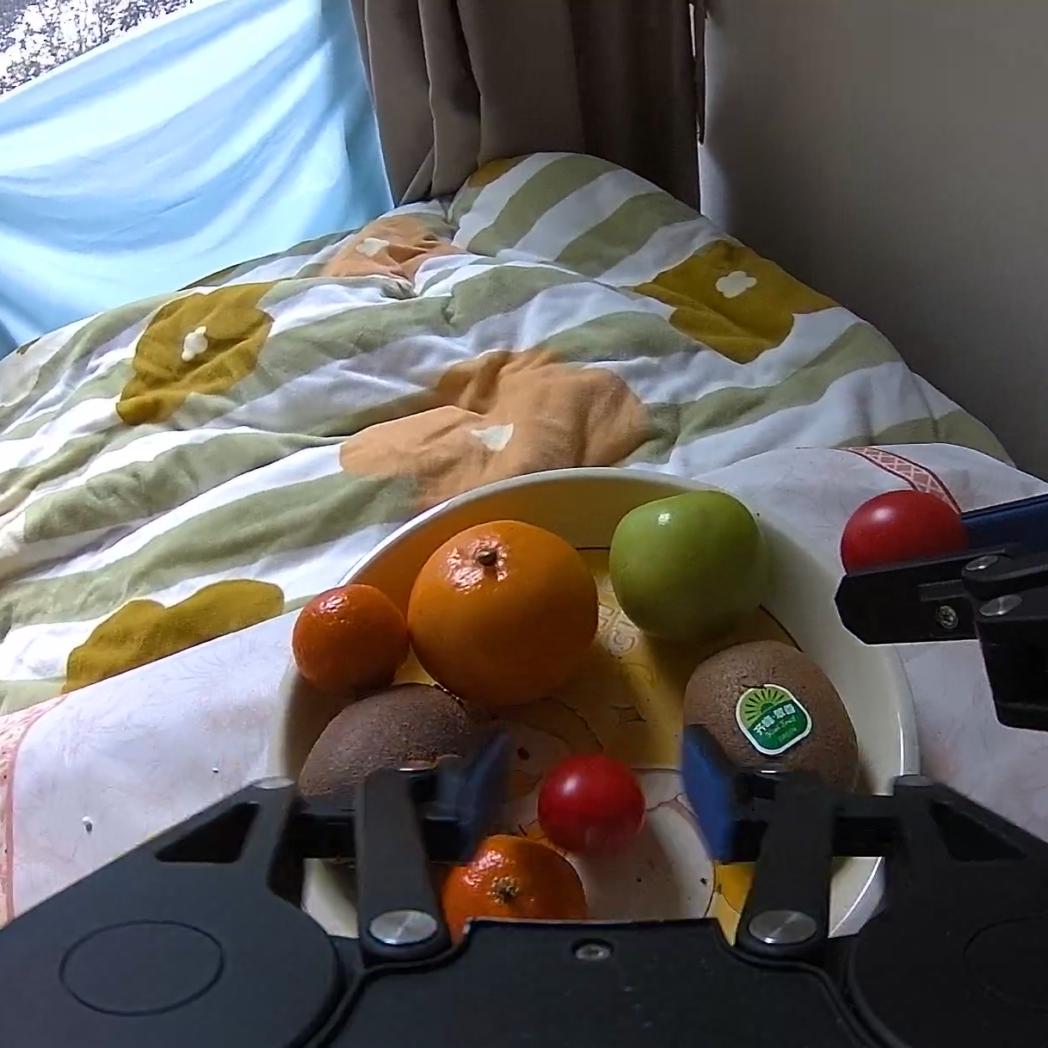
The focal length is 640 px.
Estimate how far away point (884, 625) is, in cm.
13.3
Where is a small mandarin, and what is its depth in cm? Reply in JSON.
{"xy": [350, 637], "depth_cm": 18.6}
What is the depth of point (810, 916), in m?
0.063
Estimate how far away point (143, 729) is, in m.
0.221
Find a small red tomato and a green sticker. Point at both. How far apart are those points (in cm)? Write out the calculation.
Small red tomato: pixel (591, 803), depth ≈ 17.2 cm
Green sticker: pixel (766, 718), depth ≈ 17.1 cm
Gap across the image ≈ 5.4 cm
Depth gap = 17.2 - 17.1 = 0.1 cm
Distance = √(gap across the image² + depth gap²) = √(5.4² + 0.1²) = 5.4 cm
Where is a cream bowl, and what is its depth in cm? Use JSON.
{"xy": [894, 716], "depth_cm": 18.2}
